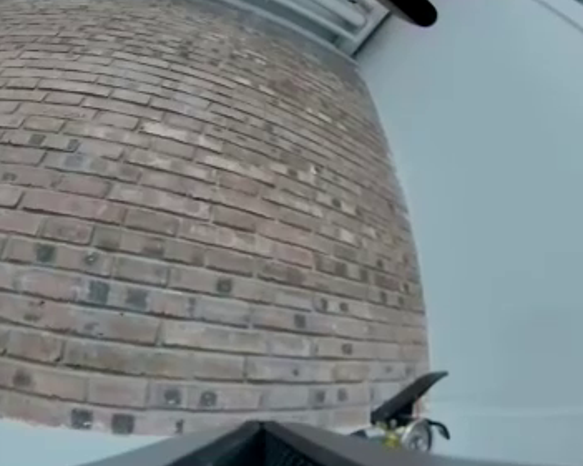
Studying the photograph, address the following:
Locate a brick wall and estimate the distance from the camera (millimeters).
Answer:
[107, 211], 445 millimeters

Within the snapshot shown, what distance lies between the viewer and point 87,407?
0.859ft

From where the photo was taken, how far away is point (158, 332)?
39.3 cm

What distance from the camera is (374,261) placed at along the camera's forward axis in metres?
0.823

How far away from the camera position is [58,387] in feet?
0.826

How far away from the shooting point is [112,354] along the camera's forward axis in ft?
1.083

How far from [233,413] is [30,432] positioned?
379 millimetres

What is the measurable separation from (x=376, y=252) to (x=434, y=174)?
1.625 feet

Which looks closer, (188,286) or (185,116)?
(188,286)

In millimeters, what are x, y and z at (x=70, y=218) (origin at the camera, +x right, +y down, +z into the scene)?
(-436, -56, 397)

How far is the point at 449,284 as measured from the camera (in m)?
0.850

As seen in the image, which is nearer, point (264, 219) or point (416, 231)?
point (264, 219)

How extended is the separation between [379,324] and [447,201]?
0.585 meters

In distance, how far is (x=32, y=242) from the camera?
1.094 feet

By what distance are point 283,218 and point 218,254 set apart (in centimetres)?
22.2

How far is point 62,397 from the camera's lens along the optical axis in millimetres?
247

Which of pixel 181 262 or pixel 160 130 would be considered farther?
pixel 160 130

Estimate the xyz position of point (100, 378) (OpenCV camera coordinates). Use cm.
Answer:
(-32.6, 23.7, 29.8)
